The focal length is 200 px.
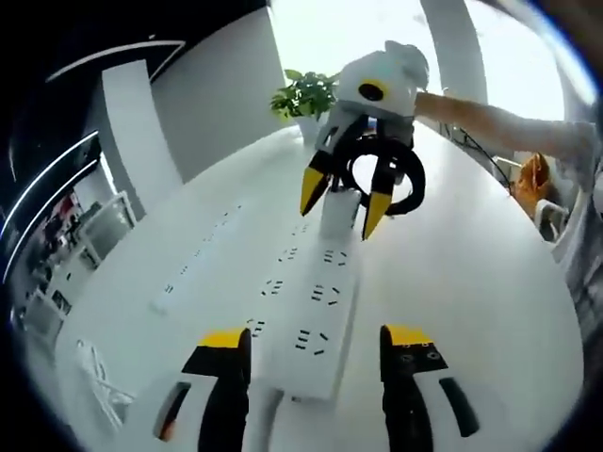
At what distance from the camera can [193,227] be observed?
0.389m

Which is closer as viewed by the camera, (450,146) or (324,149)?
(324,149)

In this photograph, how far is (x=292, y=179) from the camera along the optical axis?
0.469m

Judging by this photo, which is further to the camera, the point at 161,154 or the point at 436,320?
the point at 161,154

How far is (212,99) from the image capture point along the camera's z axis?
2137 millimetres

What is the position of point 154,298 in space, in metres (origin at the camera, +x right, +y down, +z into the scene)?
(-0.251, 0.098, 0.235)

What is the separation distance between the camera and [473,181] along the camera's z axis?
0.321 meters

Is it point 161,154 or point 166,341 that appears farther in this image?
point 161,154

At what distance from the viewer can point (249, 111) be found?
7.193 ft

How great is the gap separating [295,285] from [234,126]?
296.7 centimetres

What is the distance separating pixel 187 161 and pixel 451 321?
4.042m

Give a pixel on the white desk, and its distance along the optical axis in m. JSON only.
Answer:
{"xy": [471, 282], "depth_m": 0.160}

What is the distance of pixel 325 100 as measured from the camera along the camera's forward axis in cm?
70.2

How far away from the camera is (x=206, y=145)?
8.861 feet

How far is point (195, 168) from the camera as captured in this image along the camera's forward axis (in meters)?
3.055

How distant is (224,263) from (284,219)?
0.120 meters

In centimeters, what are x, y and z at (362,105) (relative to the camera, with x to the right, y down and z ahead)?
(5.3, -13.7, 17.0)

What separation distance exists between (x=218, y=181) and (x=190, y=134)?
302.5 cm
